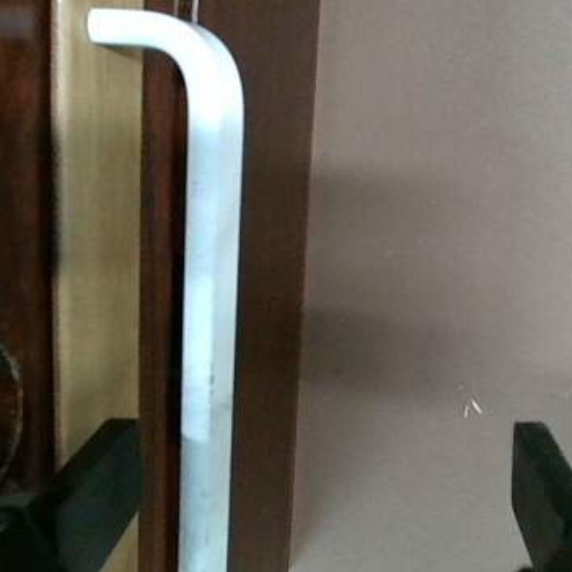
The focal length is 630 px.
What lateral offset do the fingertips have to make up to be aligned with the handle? Left by 2.4 cm.
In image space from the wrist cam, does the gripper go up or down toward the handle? Up.
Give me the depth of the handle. Approx. 13.0 cm.
